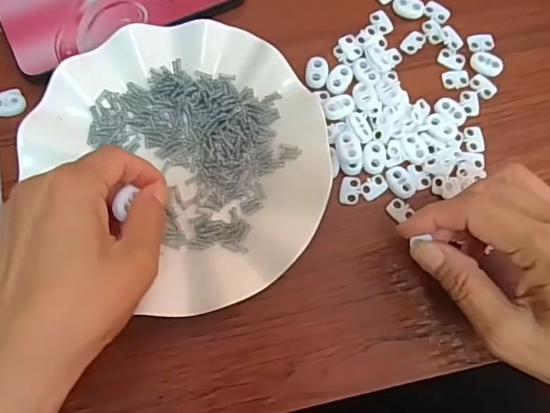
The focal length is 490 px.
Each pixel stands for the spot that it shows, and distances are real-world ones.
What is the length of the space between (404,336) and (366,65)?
184 millimetres

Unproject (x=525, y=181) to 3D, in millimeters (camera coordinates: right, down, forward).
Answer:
(134, -13, 268)

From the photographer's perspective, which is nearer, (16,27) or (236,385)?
(236,385)

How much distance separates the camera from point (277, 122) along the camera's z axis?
32.2 cm

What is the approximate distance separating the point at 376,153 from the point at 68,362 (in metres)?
0.22

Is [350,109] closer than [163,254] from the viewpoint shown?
No

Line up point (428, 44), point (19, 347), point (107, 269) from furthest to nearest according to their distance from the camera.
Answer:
point (428, 44) > point (107, 269) > point (19, 347)

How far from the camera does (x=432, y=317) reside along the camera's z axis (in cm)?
31.0

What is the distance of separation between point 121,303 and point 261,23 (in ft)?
0.75

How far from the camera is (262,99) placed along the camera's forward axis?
32.6 cm

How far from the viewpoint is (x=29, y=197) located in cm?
21.7

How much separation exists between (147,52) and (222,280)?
0.16 meters

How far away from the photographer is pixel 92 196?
0.23 m

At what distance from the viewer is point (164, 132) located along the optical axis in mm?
322

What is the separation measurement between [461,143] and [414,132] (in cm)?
3.4

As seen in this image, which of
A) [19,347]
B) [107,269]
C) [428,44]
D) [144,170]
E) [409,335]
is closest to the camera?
[19,347]

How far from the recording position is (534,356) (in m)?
0.24

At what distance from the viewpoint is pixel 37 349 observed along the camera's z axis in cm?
19.8

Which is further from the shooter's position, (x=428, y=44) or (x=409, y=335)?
(x=428, y=44)

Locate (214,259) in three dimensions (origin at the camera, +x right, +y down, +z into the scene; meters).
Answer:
(-0.037, 0.033, 0.298)

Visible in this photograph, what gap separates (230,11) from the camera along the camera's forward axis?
35.9cm

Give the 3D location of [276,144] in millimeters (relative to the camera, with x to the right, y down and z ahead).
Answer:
(0, -40, 321)

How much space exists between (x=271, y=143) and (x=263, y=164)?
1.5cm
